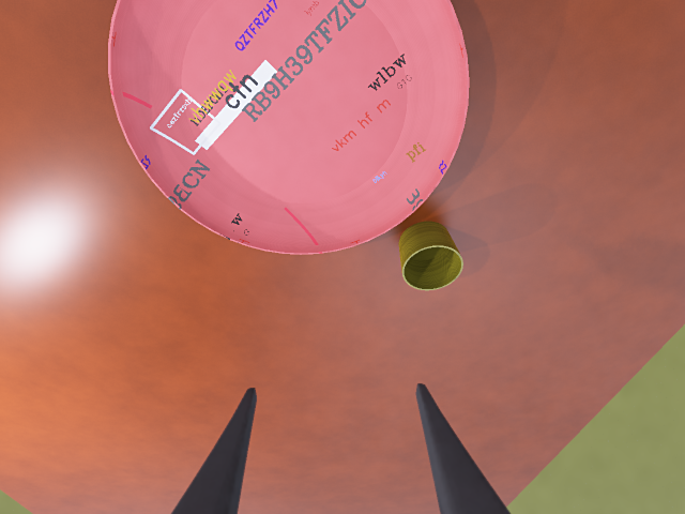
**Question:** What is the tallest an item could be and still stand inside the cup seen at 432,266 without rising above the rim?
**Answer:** approximately 1.5 inches

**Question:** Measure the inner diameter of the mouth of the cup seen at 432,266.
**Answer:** approximately 2.0 inches

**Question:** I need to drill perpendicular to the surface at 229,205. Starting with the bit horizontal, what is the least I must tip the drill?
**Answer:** approximately 64 degrees

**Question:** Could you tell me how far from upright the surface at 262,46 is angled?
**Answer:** approximately 90 degrees

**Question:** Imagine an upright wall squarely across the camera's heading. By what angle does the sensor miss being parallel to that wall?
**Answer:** approximately 49 degrees

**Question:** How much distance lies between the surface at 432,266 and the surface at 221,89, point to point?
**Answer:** approximately 9.5 inches

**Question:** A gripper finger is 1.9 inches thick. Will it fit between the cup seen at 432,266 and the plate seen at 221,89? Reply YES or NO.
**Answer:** NO

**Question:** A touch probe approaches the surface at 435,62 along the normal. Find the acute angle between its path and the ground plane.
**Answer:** approximately 62 degrees

